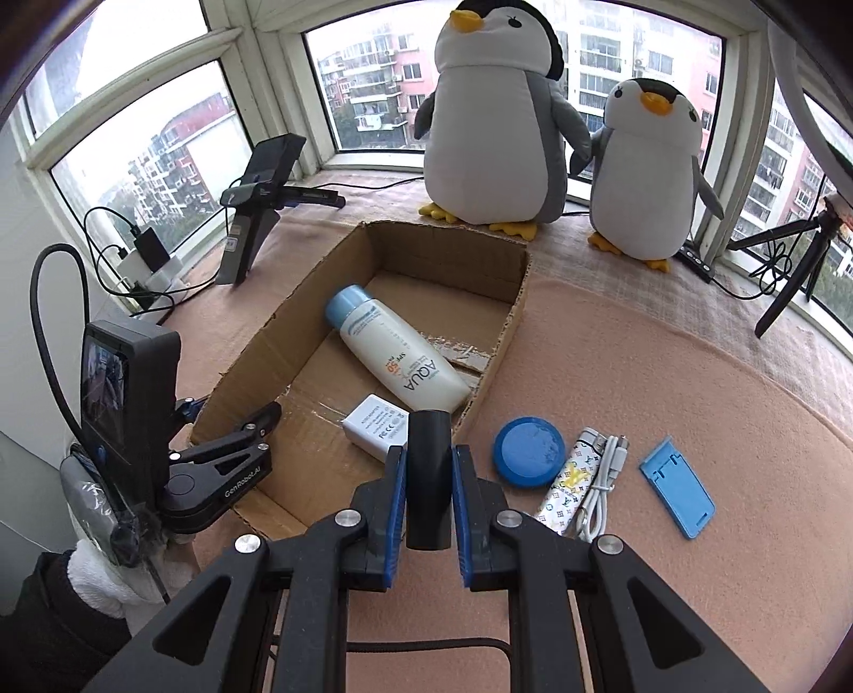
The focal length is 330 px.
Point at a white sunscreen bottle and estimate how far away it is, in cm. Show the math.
Position in the image: (404, 362)
Edge pixels: (374, 374), (416, 331)
Size in the image = sqrt((416 - 374)^2 + (374 - 331)^2) = 60 px
Physical size ≈ 4.5 cm
Distance = focal length * physical size / size in the image = 330 * 4.5 / 60 = 24.8 cm
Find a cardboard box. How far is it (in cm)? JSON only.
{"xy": [457, 284], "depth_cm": 30.0}
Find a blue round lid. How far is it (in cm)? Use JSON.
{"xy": [528, 453], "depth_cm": 20.6}
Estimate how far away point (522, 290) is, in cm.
21.1
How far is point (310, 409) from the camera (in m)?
0.26
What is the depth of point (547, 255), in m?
0.33
